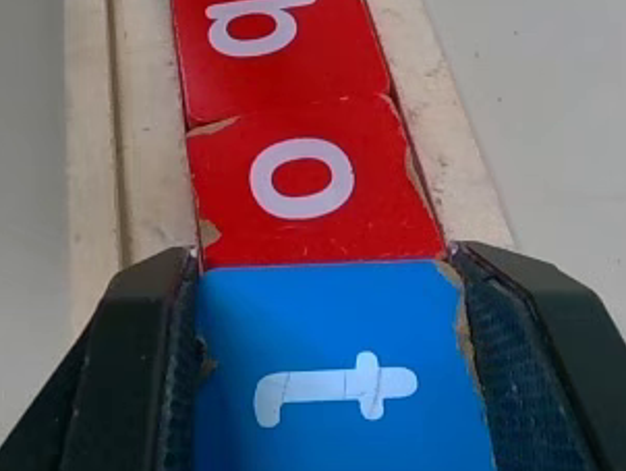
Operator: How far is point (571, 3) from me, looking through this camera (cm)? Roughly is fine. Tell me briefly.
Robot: Maybe 15 cm.
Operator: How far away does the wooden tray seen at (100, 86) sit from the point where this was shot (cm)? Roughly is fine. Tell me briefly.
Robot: 13 cm or so.
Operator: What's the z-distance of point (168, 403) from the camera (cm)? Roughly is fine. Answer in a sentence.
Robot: It's 7 cm away.
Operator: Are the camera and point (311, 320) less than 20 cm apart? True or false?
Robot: true
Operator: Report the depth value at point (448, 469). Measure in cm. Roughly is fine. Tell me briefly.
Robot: 8 cm, roughly.
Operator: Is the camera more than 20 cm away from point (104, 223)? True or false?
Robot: false
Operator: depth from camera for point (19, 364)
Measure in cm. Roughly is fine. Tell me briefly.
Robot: 11 cm or so.
